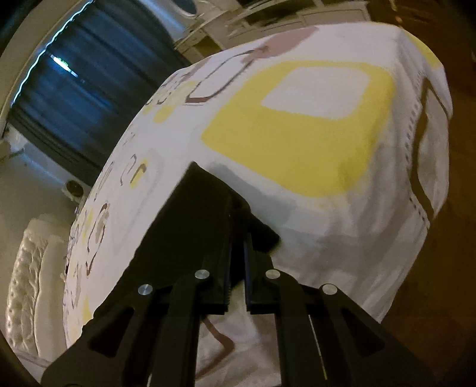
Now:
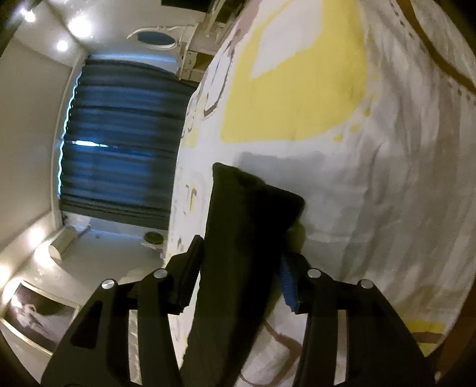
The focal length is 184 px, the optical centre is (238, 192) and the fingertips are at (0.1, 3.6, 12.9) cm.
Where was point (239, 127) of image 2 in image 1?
[227, 140]
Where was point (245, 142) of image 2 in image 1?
[229, 157]
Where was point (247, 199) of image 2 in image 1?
[231, 217]
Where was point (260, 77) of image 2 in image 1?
[271, 110]
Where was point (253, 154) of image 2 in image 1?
[235, 174]
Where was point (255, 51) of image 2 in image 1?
[275, 82]
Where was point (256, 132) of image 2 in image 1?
[244, 156]
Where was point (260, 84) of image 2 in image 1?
[268, 117]
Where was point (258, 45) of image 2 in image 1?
[282, 78]
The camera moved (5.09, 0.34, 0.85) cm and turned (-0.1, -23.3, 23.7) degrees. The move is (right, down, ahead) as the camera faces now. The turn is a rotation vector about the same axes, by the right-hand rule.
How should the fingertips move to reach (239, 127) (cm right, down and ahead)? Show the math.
Match in image 1: (227, 140)
Lens distortion: small
Corrected for the turn = (227, 140) rotated by (0.1, 23.3, -23.7) degrees = (281, 131)
Parallax in x = 281 - 239 = 42 px
Pixels from centre = 281 - 238 = 43 px
Depth = (focal length * move right - pixels from centre * move ahead) / parallax = (184 * 5.09 - 43 * 0.85) / 42 = (936.56 - 36.55) / 42 = 900.01 / 42 = 21.4 cm
Right of the camera: about 0.1 cm
Down from the camera: about -7.9 cm
Offset = (right, down, depth) - fingertips = (0.1, -7.9, 21.4) - (0.1, 3.6, 12.9) = (0.0, -11.5, 8.5) cm
Between the fingers? no
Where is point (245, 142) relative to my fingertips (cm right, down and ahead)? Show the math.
Match in image 1: (229, 157)
Lens distortion: small
Corrected for the turn = (229, 157) rotated by (0.1, 23.3, -23.7) degrees = (290, 146)
Parallax in x = 290 - 245 = 45 px
Pixels from centre = 290 - 238 = 52 px
Depth = (focal length * move right - pixels from centre * move ahead) / parallax = (184 * 5.09 - 52 * 0.85) / 45 = (936.56 - 44.2) / 45 = 892.36 / 45 = 19.8 cm
Right of the camera: about 0.8 cm
Down from the camera: about -5.6 cm
Offset = (right, down, depth) - fingertips = (0.8, -5.6, 19.8) - (0.1, 3.6, 12.9) = (0.7, -9.2, 6.9) cm
Between the fingers? no
